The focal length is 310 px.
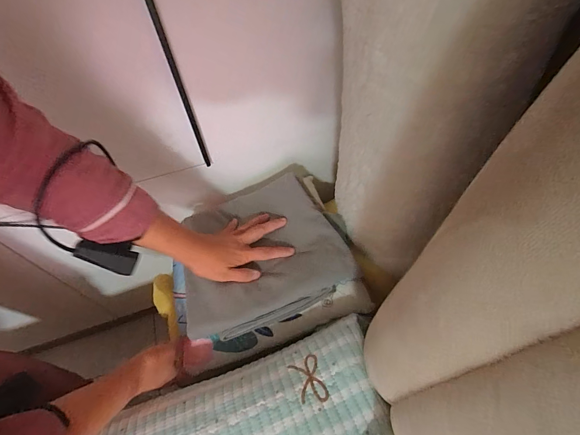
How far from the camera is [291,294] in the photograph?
44.4 centimetres

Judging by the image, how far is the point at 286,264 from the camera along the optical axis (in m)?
0.479

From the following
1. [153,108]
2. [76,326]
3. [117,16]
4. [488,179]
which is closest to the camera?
[488,179]

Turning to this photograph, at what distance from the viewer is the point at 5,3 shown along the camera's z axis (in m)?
0.353

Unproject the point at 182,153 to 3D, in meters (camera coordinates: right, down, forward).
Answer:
(-0.186, -0.111, 0.529)

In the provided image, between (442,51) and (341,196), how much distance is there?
0.287 metres

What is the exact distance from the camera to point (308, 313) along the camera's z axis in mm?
493

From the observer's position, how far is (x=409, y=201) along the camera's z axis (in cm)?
37.0

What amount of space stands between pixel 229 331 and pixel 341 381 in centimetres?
17.2

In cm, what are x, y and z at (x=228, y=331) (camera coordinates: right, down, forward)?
(-9.0, 16.6, 44.6)

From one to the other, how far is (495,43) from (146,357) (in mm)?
487

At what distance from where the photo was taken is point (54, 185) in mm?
309

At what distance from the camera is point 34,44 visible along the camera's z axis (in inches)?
15.24

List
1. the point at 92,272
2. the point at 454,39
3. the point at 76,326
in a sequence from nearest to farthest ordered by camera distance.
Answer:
the point at 454,39 < the point at 92,272 < the point at 76,326

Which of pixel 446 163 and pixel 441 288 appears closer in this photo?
pixel 441 288

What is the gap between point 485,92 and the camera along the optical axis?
0.248 m

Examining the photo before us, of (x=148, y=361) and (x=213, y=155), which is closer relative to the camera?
(x=148, y=361)

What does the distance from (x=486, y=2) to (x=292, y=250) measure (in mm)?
370

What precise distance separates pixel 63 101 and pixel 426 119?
48.5cm

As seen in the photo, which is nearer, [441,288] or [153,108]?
[441,288]

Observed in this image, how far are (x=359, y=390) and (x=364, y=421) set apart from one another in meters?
0.030

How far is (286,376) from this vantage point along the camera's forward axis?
1.260 ft

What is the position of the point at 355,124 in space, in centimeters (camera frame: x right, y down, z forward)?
(7.6, -10.7, 35.4)
